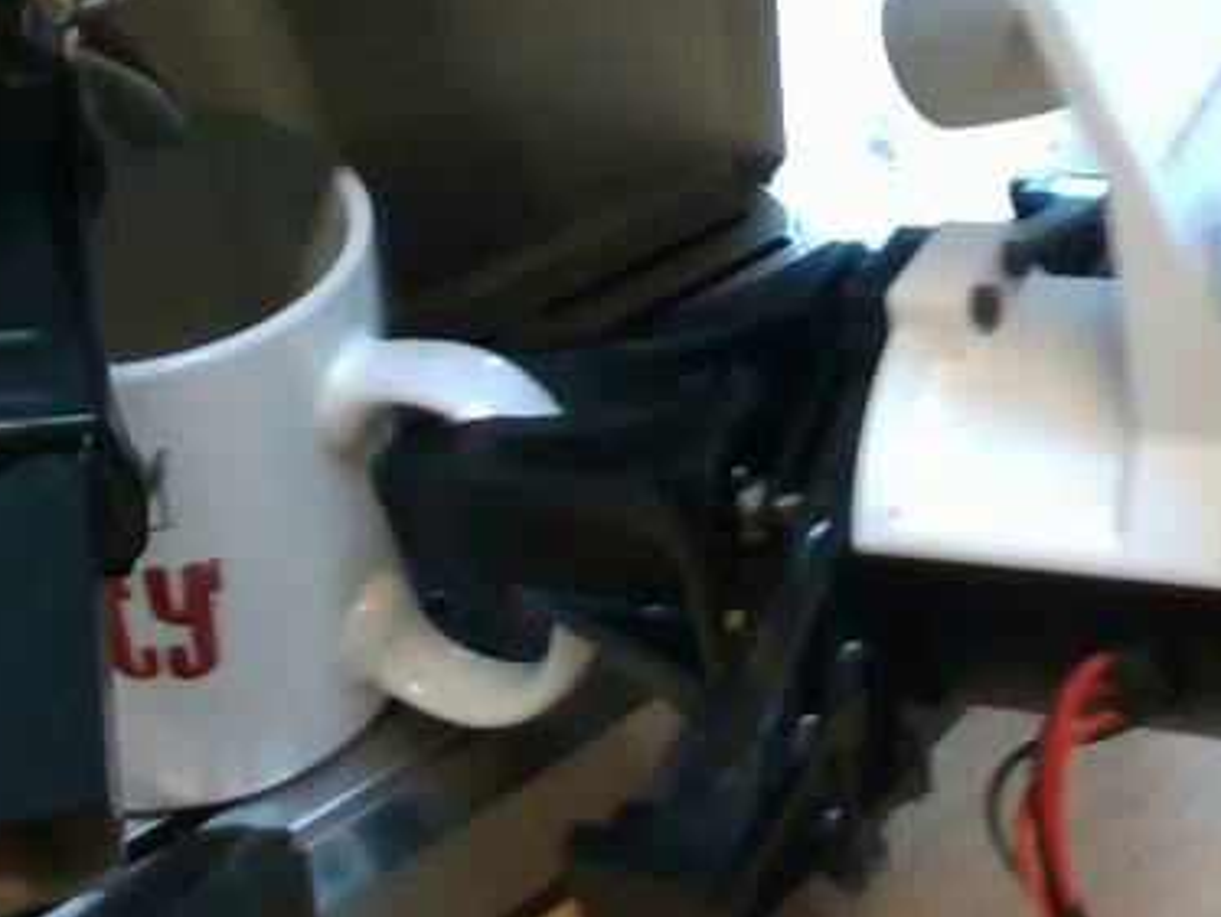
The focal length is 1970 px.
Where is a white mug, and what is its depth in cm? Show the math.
Pixel: (266, 624)
Opposite edges: (281, 128), (356, 731)
Span in pixels = sqrt((356 - 281)^2 + (731 - 128)^2) = 608 px
True span ≈ 10.6 cm
Distance from the camera = focal length * true span / span in pixels = 1970 * 10.6 / 608 = 34.3 cm
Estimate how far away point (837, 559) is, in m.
0.250
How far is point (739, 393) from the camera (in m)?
0.274
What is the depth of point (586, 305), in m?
0.462
